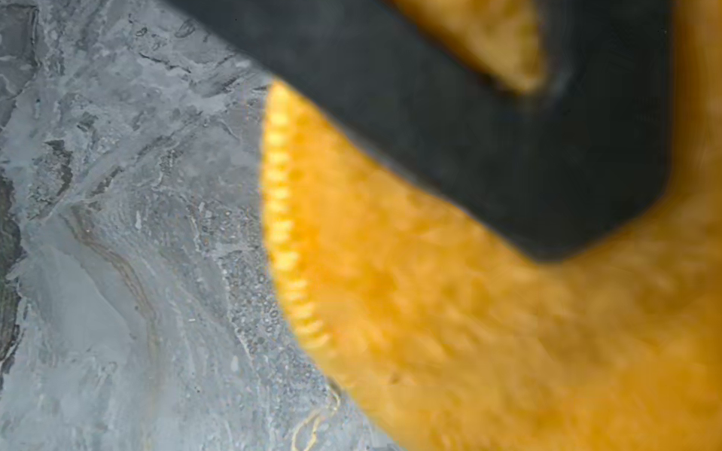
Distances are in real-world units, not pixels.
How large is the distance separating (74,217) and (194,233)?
84 millimetres

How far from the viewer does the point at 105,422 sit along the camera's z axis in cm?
27.8

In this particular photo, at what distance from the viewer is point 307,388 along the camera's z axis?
0.249 m

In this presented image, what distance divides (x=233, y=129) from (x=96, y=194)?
0.294 feet

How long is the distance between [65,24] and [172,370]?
0.286m

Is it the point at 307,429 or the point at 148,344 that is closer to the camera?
the point at 307,429

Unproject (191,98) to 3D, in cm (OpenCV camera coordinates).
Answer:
(-10.3, -7.6, 35.4)

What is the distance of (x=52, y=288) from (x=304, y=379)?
0.164 meters

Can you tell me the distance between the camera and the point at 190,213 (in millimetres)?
314

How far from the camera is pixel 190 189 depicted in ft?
1.054

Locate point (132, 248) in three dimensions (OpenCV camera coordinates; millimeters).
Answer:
(-123, 12, 318)

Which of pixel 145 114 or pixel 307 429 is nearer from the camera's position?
pixel 307 429

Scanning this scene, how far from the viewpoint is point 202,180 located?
1.051 ft

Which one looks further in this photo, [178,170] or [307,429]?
[178,170]

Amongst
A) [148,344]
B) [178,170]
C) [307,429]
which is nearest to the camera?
[307,429]

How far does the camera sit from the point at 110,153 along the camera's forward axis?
35.7 centimetres

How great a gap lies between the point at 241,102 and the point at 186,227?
0.079 metres

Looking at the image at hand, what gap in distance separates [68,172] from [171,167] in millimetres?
73

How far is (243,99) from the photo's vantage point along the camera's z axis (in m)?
0.336

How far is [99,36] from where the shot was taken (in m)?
0.414

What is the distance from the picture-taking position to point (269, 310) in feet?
0.893

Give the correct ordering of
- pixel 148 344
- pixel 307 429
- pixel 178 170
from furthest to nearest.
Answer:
pixel 178 170 → pixel 148 344 → pixel 307 429

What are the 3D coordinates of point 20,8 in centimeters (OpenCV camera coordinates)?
(-25.6, -15.7, 45.8)
